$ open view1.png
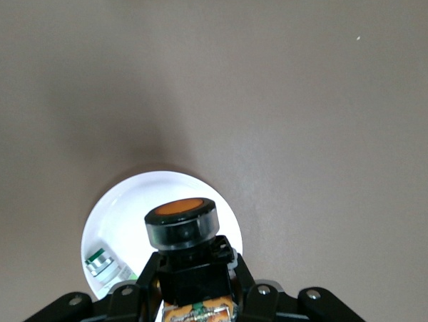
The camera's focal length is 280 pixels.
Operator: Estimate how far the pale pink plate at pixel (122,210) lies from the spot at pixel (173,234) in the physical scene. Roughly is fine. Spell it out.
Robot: Twenty-three centimetres
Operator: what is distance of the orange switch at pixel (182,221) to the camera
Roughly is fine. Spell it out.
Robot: Twelve centimetres
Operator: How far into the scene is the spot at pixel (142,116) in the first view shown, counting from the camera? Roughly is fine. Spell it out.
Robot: Thirty-three centimetres
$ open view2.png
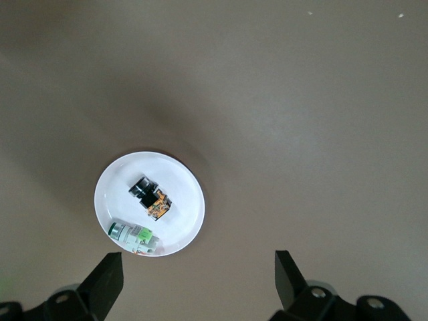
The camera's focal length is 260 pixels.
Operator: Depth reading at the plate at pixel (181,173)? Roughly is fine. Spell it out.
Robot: Forty-two centimetres
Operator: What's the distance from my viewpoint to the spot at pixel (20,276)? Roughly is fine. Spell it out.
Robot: Forty-eight centimetres
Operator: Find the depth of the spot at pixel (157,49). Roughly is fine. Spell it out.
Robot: Thirty-nine centimetres
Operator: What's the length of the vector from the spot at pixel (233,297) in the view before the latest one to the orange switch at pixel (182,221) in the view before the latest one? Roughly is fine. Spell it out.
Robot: Five centimetres
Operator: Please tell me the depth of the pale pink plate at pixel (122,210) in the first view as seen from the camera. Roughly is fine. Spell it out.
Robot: Thirty-three centimetres
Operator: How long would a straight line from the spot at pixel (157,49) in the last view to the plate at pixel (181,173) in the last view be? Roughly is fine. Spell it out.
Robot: Twenty centimetres
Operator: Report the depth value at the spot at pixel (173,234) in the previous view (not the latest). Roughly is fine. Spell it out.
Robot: Twelve centimetres
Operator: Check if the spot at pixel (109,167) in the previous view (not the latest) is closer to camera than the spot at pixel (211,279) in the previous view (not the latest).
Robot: No
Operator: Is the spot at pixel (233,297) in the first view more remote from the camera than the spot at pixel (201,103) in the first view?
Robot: No
